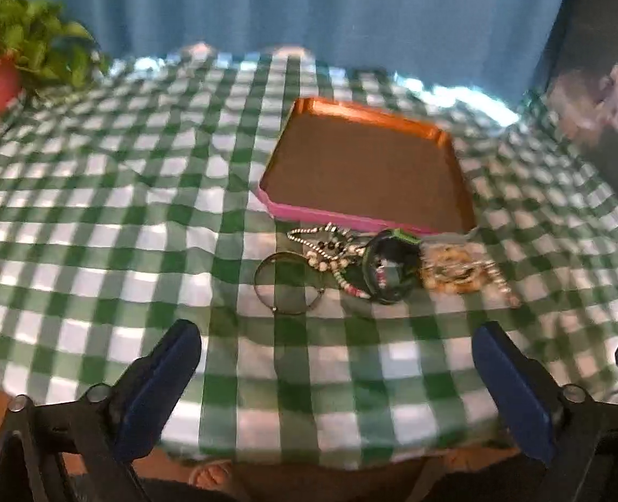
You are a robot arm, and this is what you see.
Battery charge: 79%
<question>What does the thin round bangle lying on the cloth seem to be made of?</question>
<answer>It seems to be made of metal.</answer>
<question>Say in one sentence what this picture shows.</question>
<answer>It shows a shallow tray and some bracelets and beads on a green and white checked cloth, seen between your gripper's fingers.</answer>
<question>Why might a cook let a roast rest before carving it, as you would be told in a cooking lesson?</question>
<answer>Resting lets the juices settle back through the meat, so less runs out when it is cut.</answer>
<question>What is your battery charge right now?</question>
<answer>Your battery charge is 79%.</answer>
<question>For the surface at 514,280 and the surface at 376,23, whose distance to the camera is larger?</question>
<answer>the surface at 376,23</answer>
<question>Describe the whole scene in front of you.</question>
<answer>A green and white checked cloth covers a surface, with a shallow tray with a shiny copper-coloured rim resting on it. In front of the tray is a small pile of jewellery, including beaded pieces and a thin bangle. There is a blue curtain behind, a leafy plant at the far left, and the two dark fingers of your gripper at the bottom.</answer>
